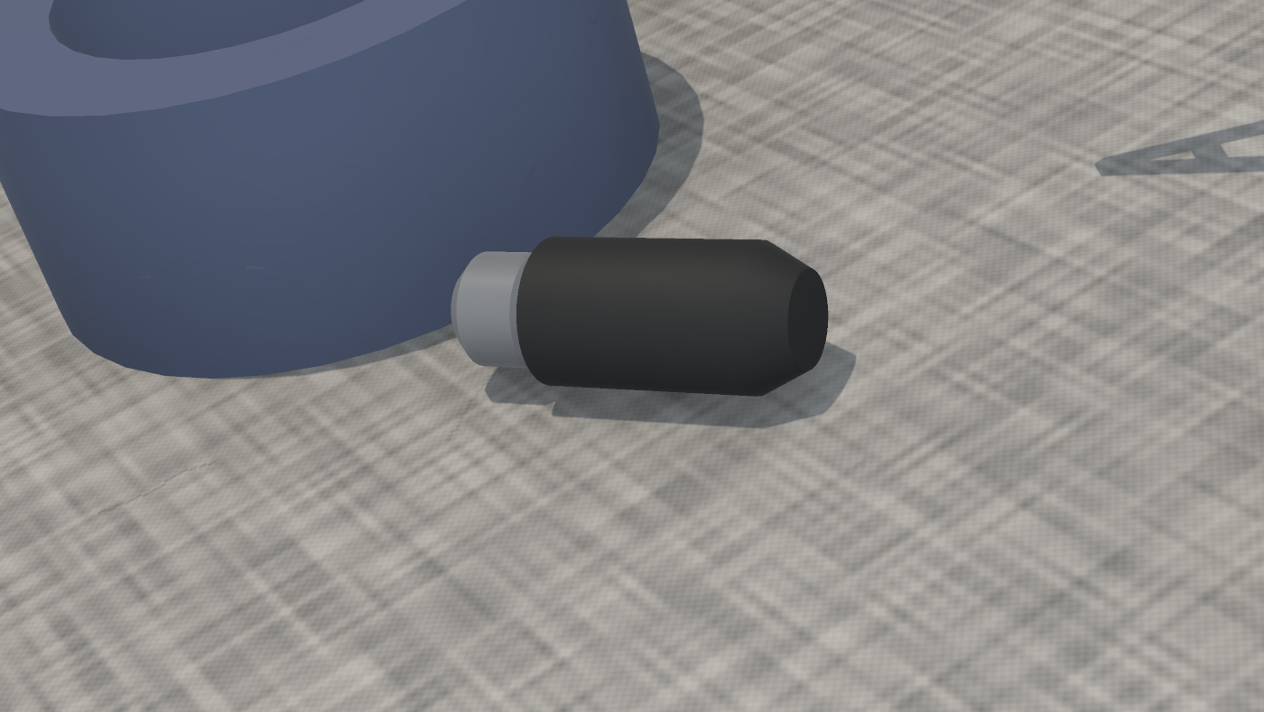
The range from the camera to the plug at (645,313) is 11.8 inches.
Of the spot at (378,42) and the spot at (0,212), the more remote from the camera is the spot at (0,212).
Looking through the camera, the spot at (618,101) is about 14.2 inches away.
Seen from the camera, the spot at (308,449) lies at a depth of 12.8 inches.
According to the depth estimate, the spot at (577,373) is 12.2 inches from the camera.
